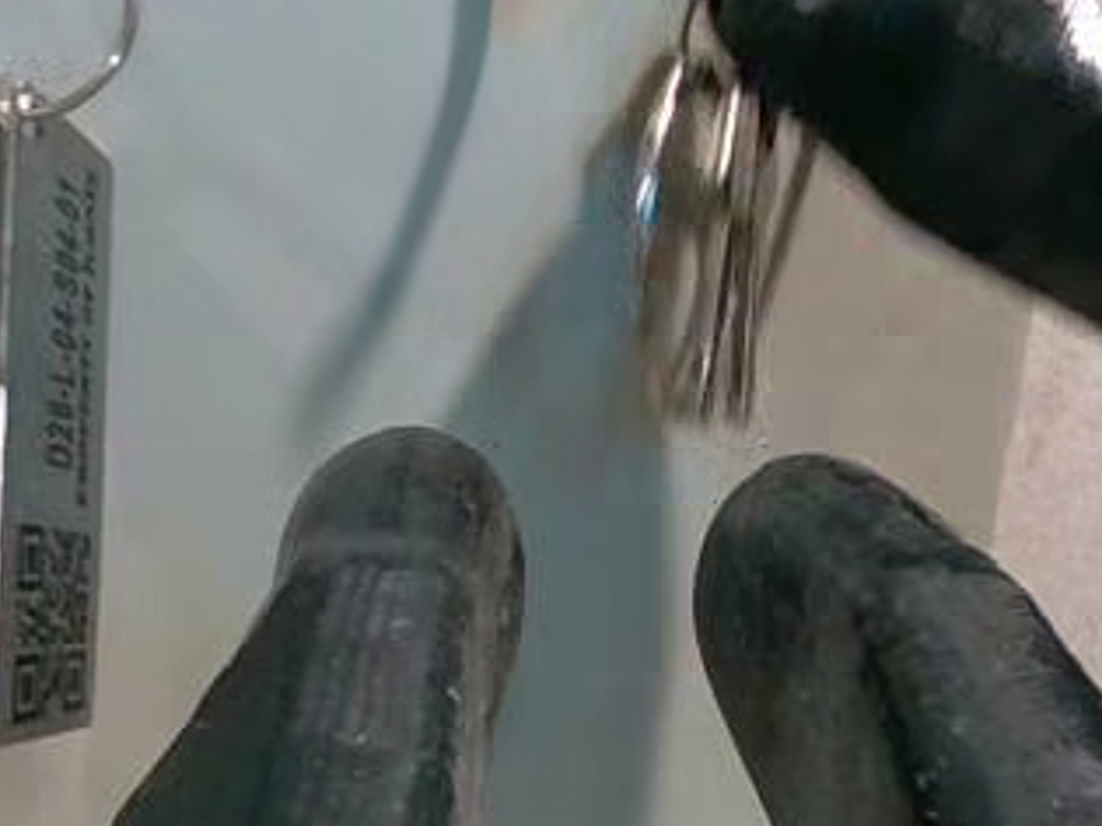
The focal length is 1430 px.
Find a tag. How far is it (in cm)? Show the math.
Position in the image: (47, 180)
Edges: (24, 741), (47, 119)
Size in pixels = sqrt((47 - 24)^2 + (741 - 119)^2) = 622 px
Actual size: about 4.9 cm
Depth = focal length * actual size / size in pixels = 1430 * 4.9 / 622 = 11.3 cm
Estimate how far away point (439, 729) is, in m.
0.07
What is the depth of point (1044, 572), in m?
0.28
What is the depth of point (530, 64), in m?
0.16
